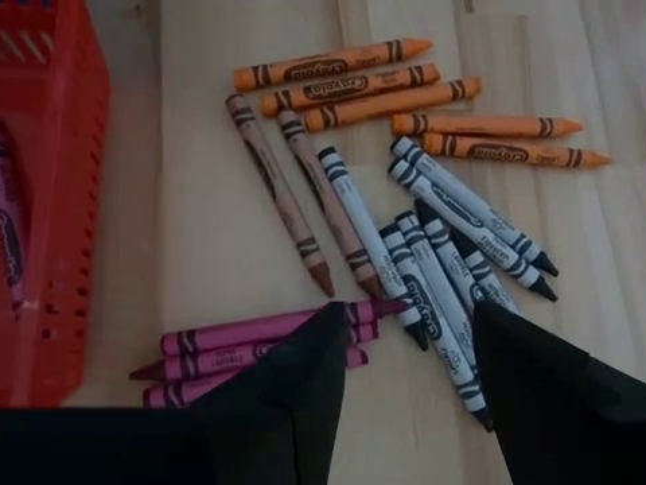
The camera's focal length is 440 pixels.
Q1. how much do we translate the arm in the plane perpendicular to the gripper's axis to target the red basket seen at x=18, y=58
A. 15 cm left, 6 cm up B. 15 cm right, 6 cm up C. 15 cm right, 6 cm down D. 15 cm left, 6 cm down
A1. A. 15 cm left, 6 cm up

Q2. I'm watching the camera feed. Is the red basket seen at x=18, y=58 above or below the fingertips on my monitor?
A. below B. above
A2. B. above

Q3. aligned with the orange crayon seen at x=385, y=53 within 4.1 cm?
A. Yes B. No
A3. B. No

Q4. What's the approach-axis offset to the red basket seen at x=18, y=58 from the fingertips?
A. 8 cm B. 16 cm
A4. A. 8 cm

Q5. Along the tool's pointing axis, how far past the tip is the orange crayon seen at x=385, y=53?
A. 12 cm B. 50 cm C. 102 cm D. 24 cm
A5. A. 12 cm

